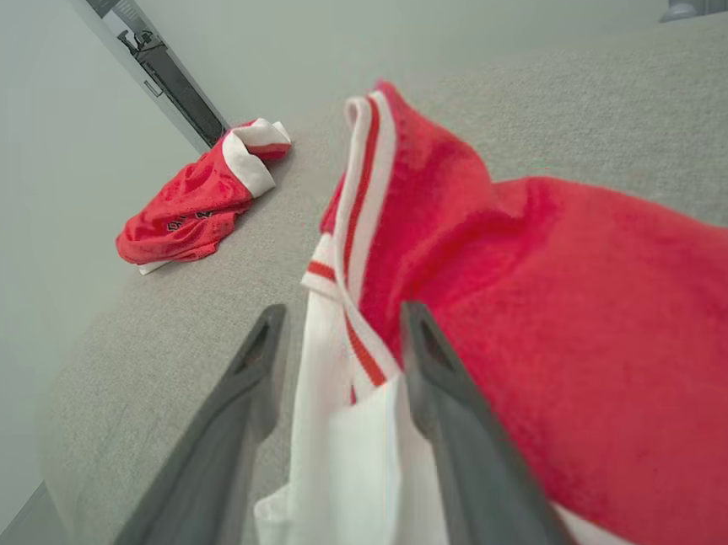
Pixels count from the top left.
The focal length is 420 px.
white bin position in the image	Not visible.
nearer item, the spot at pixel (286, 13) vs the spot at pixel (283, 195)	The spot at pixel (283, 195).
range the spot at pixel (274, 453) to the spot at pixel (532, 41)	0.673 meters.
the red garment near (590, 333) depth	0.145 meters.
